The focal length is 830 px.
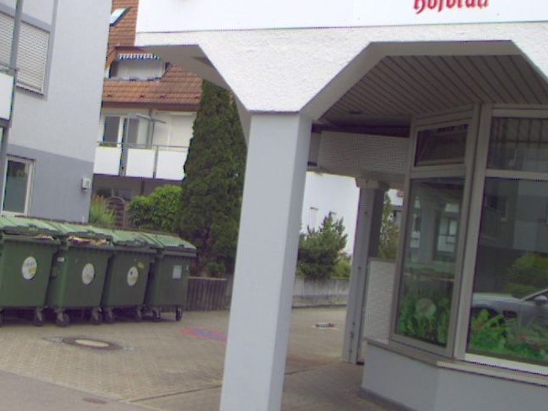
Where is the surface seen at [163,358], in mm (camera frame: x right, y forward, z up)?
(-1379, 10114, -1823)

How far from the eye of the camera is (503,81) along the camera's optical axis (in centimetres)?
736

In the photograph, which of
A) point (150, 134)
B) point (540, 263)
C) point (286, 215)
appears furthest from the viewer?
point (150, 134)

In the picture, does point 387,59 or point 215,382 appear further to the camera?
point 215,382

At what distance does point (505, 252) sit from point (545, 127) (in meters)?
4.91

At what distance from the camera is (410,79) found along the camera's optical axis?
7549mm

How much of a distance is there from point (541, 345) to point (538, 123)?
2.09 metres

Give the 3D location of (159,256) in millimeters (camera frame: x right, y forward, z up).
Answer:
(-1967, 14006, -843)

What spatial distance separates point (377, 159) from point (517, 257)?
4.26 meters

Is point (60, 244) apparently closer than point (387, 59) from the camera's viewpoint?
No

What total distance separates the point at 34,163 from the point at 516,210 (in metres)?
10.4

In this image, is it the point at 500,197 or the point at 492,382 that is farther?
the point at 500,197

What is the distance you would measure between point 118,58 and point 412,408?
29.0 m

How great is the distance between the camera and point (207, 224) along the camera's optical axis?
63.2ft

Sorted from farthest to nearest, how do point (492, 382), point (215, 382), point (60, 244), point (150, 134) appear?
point (150, 134) > point (60, 244) > point (215, 382) > point (492, 382)

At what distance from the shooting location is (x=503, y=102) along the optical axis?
8363mm

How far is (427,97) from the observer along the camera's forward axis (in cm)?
834

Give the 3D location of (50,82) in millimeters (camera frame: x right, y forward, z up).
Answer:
(-5142, 18619, 2726)

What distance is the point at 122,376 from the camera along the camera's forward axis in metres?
8.49

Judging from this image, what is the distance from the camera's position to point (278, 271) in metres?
6.37

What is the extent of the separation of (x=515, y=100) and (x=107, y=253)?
651 cm

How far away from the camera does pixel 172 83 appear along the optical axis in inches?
1255

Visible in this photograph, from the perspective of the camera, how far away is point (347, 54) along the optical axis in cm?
628
